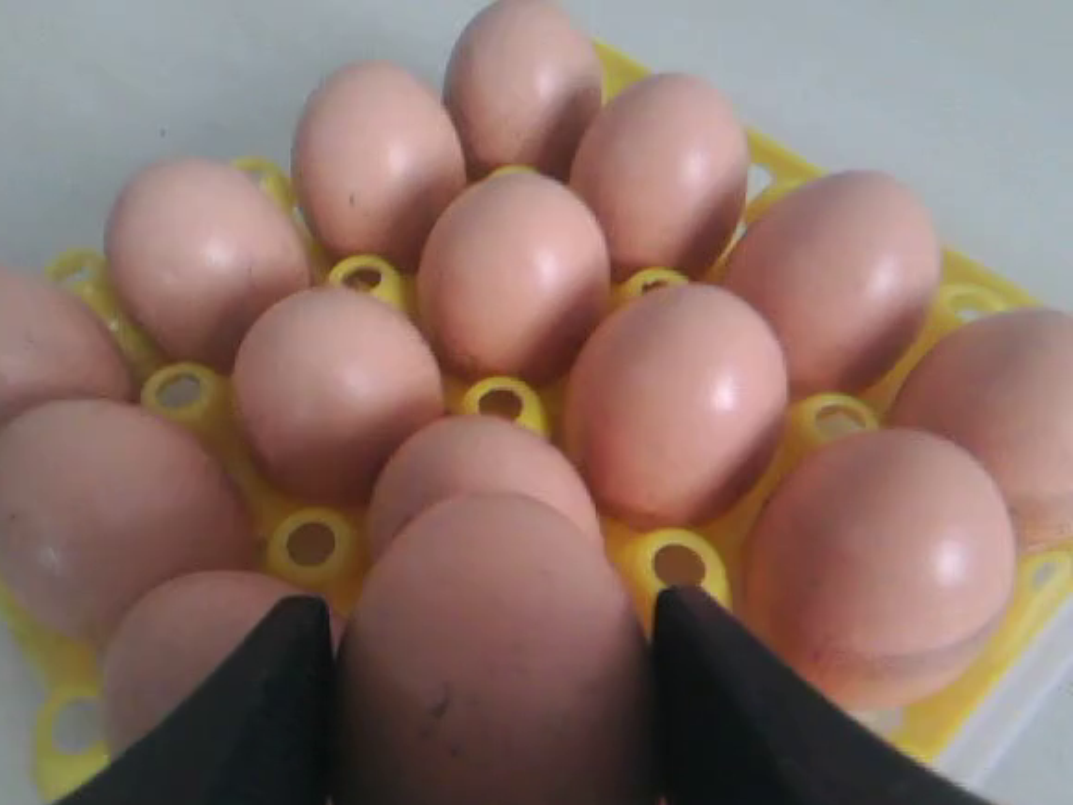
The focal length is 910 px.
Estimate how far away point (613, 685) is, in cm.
9.8
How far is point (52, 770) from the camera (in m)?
0.15
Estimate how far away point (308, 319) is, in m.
0.17
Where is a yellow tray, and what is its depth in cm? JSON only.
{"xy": [65, 730], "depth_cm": 15.5}
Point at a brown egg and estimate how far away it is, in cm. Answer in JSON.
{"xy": [493, 648], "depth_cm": 9.5}
